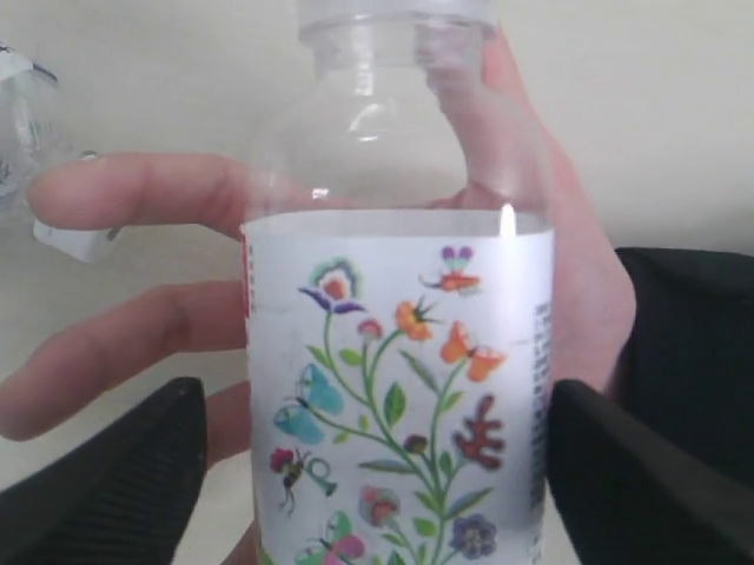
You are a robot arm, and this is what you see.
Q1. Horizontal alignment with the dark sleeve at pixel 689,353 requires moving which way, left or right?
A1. right

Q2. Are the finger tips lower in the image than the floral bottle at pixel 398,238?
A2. yep

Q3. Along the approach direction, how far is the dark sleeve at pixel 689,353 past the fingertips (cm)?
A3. 3.3

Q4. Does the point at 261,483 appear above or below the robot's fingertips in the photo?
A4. below

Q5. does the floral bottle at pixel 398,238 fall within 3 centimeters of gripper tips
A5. nope

